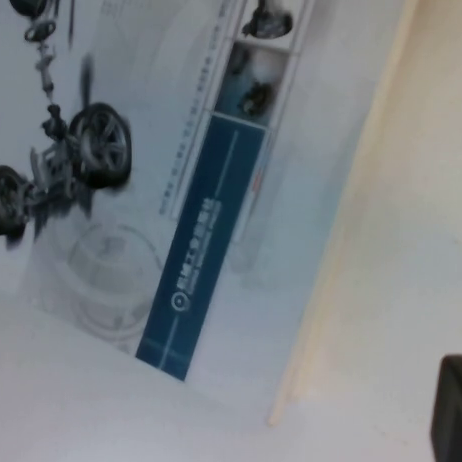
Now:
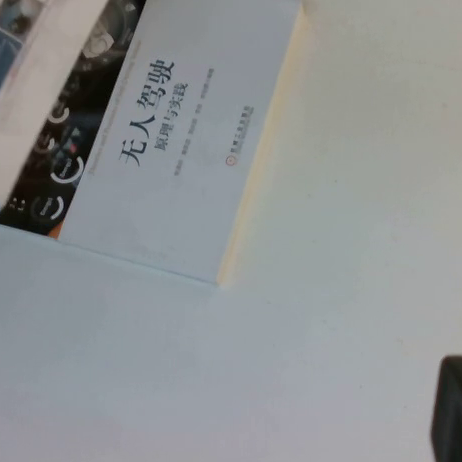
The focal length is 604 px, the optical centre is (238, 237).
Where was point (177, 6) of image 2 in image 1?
out of view
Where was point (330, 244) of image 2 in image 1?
out of view
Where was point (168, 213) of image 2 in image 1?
[298, 320]
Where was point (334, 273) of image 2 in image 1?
out of view
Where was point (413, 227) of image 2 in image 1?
out of view
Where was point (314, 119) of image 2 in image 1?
out of view
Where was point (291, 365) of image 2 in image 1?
out of view
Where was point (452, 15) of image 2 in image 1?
out of view
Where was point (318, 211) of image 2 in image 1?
out of view
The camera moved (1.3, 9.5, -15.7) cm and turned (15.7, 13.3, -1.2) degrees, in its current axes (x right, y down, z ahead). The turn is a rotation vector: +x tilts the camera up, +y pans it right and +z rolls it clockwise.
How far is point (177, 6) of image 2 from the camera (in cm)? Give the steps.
In image 1: out of view, so can't triangulate
Depth ≈ 38.5 cm
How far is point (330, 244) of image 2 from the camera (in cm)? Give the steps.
In image 1: out of view, so can't triangulate
Depth ≈ 33.4 cm
